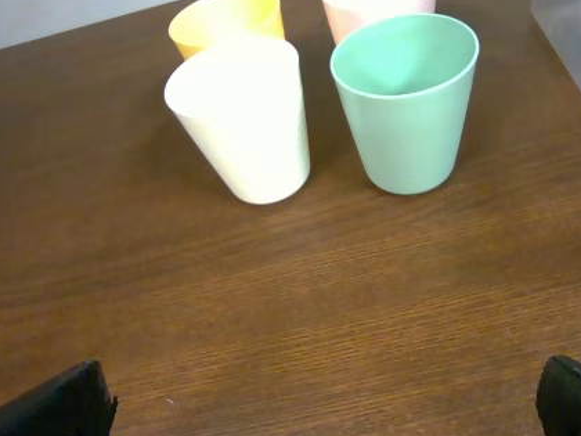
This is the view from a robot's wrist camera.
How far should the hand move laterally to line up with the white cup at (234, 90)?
Left: 59 millimetres
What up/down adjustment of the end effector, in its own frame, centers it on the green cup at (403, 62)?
Up: 40 millimetres
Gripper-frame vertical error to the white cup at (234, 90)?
Up: 24 millimetres
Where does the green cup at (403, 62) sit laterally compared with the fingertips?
Right: 45 millimetres
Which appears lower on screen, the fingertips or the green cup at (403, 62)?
The fingertips
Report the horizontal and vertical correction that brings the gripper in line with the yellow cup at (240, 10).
Left: 66 millimetres, up: 69 millimetres
